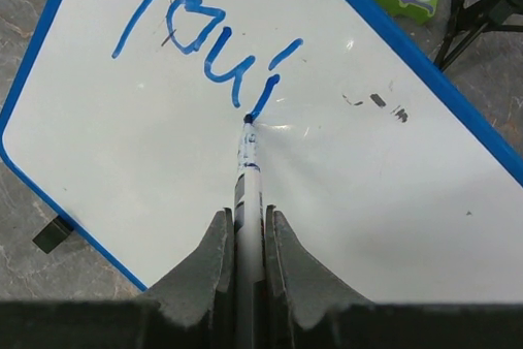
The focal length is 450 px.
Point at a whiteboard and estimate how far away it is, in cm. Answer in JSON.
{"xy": [222, 24], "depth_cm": 17.3}
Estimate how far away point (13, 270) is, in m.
0.286
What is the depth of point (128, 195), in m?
0.237
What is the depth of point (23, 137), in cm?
24.5
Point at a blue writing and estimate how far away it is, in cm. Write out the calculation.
Pixel: (191, 2)
Opposite edges: (170, 4), (207, 35)
Apparent size = sqrt((207 - 170)^2 + (35 - 4)^2) = 48 px
Real size: about 1.9 cm
Depth = focal length * real size / apparent size = 450 * 1.9 / 48 = 17.8 cm
